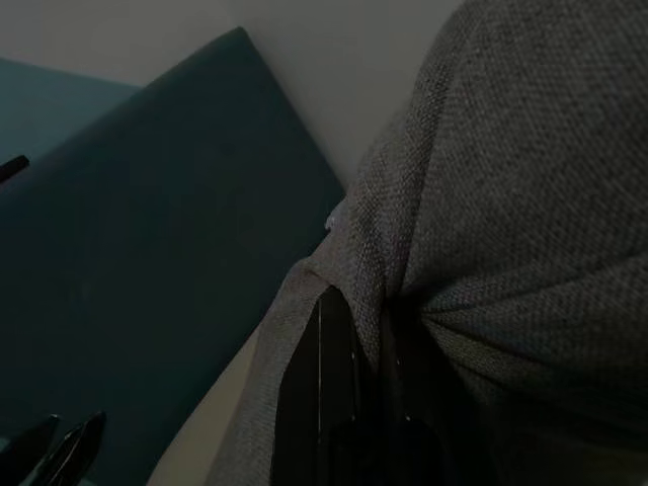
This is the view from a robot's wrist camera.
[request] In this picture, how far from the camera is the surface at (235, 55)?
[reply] around 34.7 in
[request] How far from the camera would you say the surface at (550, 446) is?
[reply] around 3.3 in
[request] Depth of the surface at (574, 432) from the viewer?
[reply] around 3.2 in
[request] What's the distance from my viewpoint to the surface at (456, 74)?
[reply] around 2.8 in
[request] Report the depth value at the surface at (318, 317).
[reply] around 3.5 in
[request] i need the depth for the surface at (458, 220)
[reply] around 2.9 in
